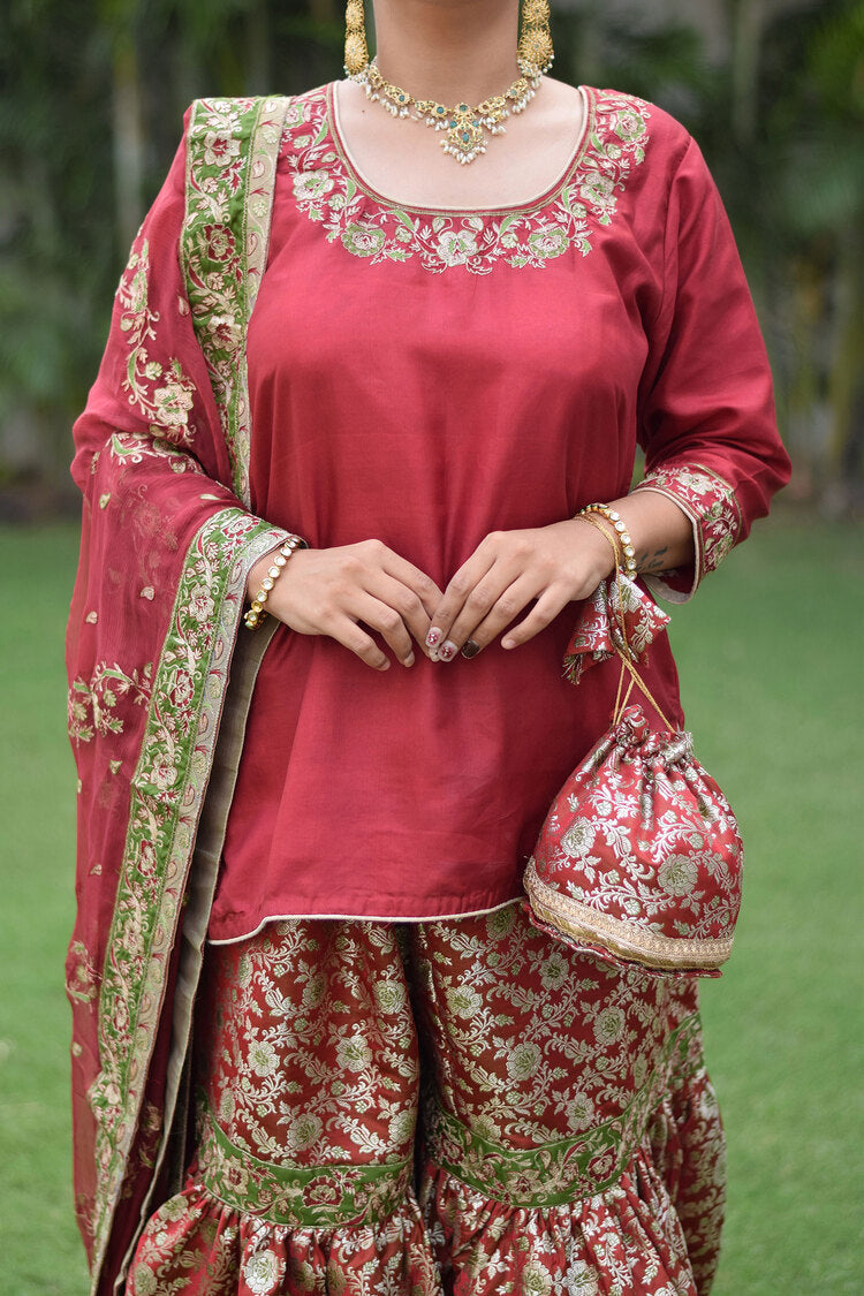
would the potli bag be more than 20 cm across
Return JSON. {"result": false}
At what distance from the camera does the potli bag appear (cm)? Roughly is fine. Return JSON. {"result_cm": 144}
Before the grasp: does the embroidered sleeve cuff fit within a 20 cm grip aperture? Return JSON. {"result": true}
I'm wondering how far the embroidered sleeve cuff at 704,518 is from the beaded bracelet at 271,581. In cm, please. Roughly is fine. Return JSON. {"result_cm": 33}
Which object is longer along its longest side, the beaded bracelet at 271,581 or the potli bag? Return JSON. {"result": "potli bag"}
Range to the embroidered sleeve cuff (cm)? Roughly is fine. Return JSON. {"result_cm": 157}
